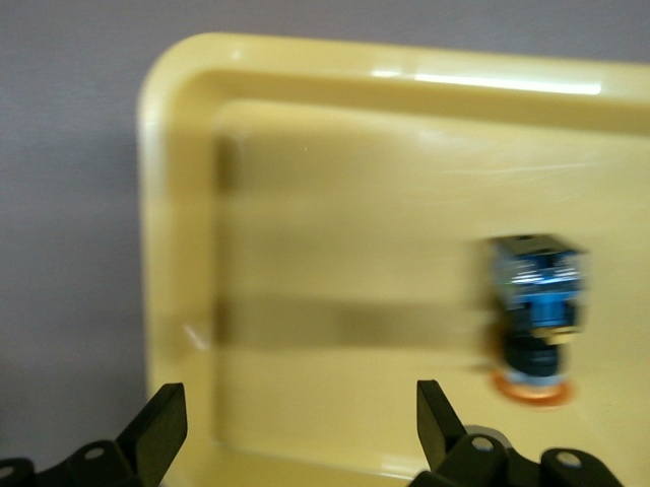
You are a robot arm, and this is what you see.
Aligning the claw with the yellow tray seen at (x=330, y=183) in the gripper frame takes 0.5 inches right and 3.4 inches up.
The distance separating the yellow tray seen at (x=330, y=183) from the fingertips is 3.9 inches.
